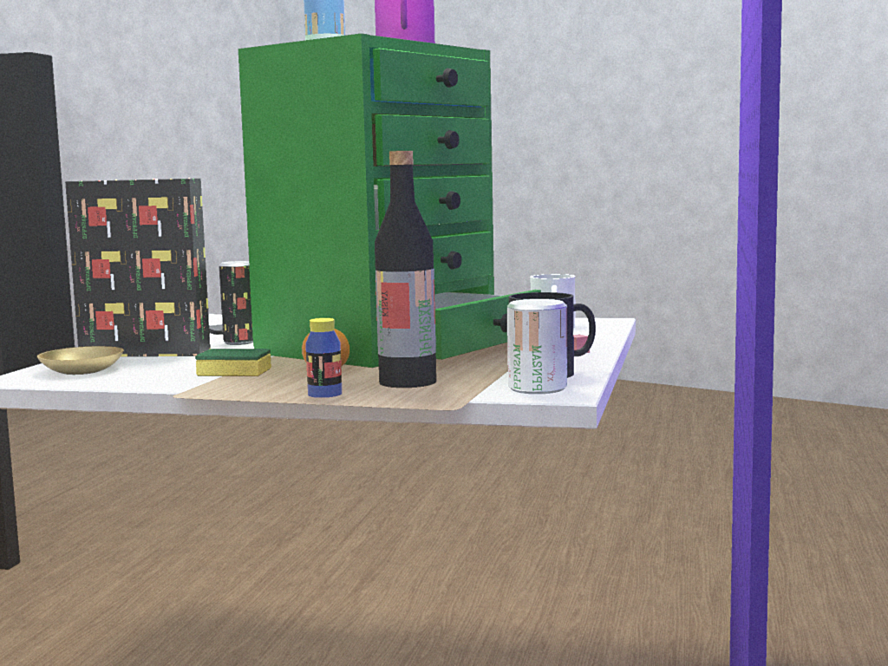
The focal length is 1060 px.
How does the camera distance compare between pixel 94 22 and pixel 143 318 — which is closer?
pixel 143 318

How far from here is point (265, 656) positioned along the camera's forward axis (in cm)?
205.1

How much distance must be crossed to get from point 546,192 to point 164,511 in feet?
7.913

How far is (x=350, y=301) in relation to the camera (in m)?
1.517

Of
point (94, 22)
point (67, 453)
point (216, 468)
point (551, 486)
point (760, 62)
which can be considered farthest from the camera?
point (94, 22)

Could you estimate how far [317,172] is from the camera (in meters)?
1.521

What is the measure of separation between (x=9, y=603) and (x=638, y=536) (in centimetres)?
148.5

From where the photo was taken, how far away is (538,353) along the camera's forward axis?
4.262 feet

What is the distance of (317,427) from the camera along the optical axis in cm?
388.3

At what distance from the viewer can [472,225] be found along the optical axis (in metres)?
1.681

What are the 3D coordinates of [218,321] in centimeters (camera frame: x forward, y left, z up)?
(202.7, 43.0, 2.2)

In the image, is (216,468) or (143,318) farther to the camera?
(216,468)

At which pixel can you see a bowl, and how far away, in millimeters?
(81, 364), 1485 millimeters

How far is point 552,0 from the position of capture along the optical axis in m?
4.553

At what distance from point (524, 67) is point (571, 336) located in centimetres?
348.4

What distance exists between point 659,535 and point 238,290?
141.0 cm

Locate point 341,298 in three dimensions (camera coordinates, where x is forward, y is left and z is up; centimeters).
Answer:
(152.7, 14.8, 4.9)

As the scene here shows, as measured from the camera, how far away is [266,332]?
1630mm

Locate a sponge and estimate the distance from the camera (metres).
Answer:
(233, 362), 1.467 metres
